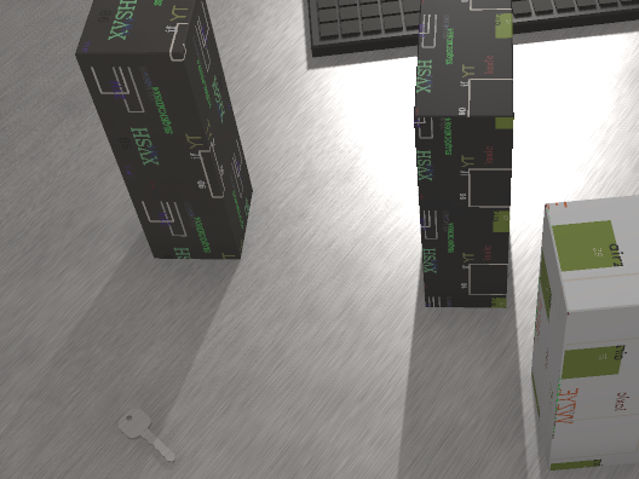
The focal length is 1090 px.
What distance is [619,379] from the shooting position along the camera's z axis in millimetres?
615

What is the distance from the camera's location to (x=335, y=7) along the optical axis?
984 millimetres

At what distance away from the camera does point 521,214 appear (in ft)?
2.75

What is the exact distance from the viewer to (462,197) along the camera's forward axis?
2.267ft

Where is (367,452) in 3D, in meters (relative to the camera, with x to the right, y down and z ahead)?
(0.032, 0.143, 0.730)

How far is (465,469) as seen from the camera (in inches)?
28.13

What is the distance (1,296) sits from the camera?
84.5cm

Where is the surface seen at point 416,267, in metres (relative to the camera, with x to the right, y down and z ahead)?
(0.073, 0.021, 0.817)

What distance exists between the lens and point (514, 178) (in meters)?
0.86

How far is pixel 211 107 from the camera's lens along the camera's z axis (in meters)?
0.74

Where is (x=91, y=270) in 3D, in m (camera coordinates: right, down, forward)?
(-0.176, 0.024, 0.851)

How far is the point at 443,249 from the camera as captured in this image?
73.7cm

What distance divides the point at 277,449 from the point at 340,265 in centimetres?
15.6
